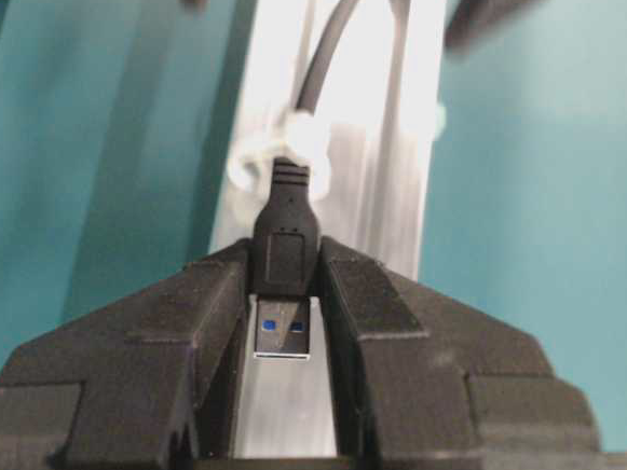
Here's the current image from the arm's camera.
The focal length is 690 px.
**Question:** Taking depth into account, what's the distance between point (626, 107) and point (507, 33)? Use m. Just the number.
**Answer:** 0.050

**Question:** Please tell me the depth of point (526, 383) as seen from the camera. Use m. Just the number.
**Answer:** 0.078

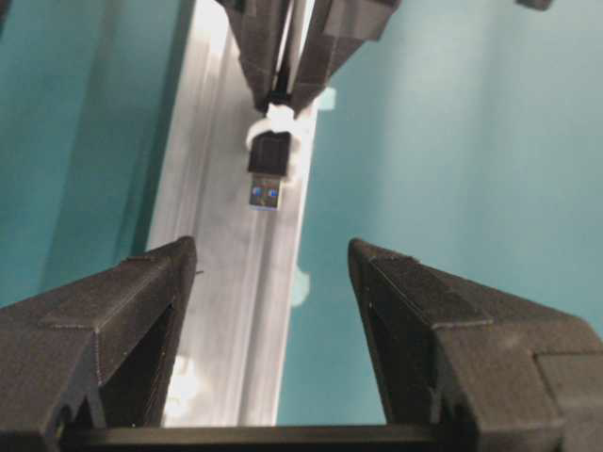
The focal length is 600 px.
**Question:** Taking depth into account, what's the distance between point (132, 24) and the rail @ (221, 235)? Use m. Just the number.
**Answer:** 0.113

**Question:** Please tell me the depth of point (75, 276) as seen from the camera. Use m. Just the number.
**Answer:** 0.249

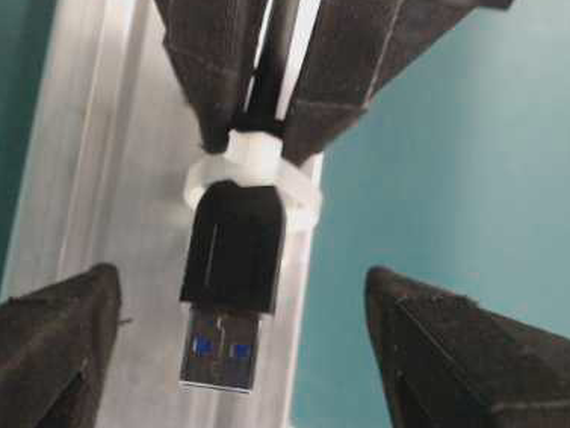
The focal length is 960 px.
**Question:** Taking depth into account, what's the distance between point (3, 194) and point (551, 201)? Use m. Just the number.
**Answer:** 0.128

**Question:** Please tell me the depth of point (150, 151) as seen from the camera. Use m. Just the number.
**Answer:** 0.201

